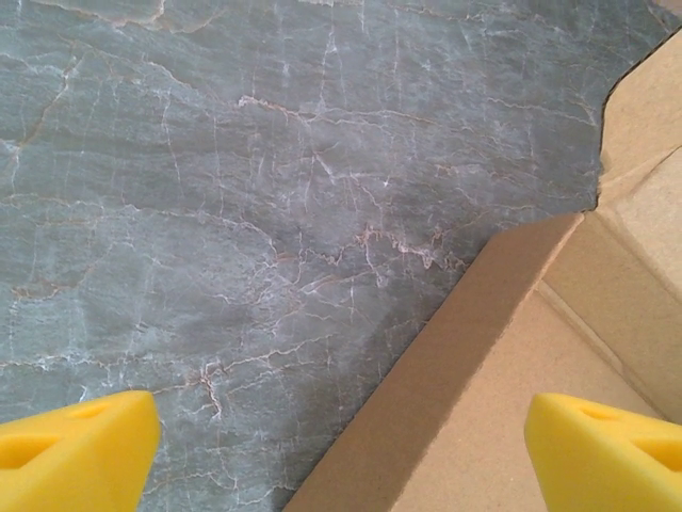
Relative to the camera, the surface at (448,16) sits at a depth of 8.7 in.
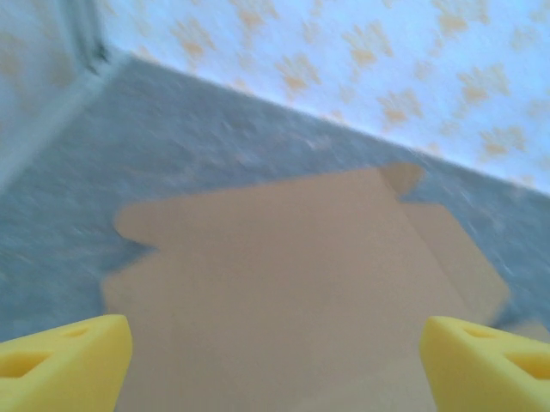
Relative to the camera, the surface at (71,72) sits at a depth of 16.7 in.
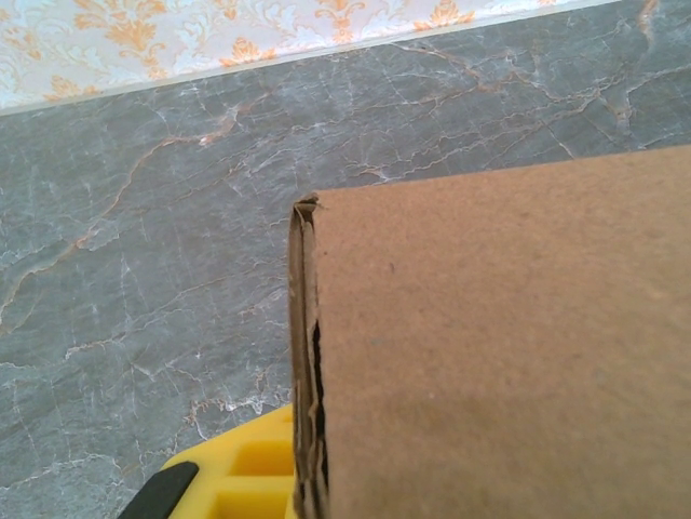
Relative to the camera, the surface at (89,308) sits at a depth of 9.2 in.
